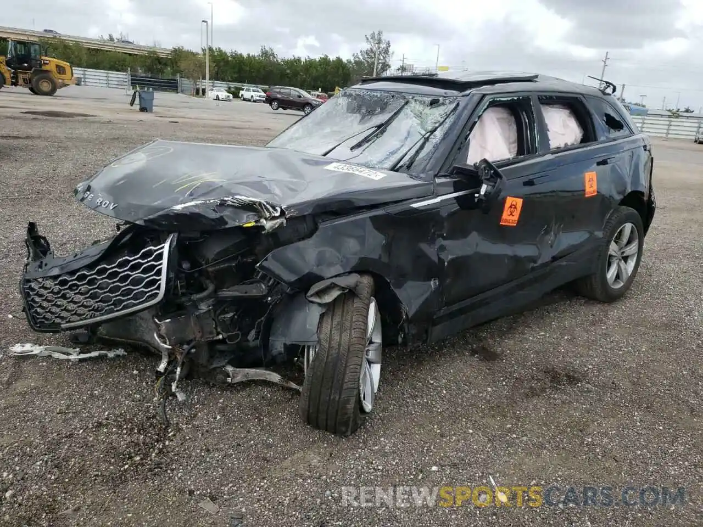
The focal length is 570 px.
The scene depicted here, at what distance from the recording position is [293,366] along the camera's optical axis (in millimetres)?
3398

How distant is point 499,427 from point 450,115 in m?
1.84

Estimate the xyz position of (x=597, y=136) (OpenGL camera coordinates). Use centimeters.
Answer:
(194, 100, -450)

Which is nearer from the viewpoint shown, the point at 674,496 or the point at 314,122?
the point at 674,496

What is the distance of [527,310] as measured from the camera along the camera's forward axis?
4434mm

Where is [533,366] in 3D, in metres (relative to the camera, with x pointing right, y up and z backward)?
(1.18, -0.67, -3.71)

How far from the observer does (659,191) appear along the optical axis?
11273 mm

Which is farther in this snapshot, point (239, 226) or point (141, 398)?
point (141, 398)

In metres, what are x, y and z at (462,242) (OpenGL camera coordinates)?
(0.63, 0.12, -3.26)

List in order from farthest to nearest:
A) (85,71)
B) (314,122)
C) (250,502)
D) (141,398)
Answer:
(85,71), (314,122), (141,398), (250,502)

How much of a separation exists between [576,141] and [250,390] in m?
3.01

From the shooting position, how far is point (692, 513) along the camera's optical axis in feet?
8.04

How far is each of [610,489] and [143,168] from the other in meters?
2.74

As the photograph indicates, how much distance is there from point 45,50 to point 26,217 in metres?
27.6

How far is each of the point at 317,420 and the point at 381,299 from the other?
706 millimetres

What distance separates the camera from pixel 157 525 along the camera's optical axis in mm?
2256

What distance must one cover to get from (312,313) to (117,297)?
37.4 inches

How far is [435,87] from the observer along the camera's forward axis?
3.82 meters

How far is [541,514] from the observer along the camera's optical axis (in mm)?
2412

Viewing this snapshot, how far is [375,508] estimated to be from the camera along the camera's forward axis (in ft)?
7.87

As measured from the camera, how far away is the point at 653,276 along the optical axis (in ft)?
18.4

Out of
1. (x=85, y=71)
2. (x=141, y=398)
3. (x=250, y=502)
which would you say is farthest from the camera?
(x=85, y=71)

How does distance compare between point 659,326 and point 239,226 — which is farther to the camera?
point 659,326
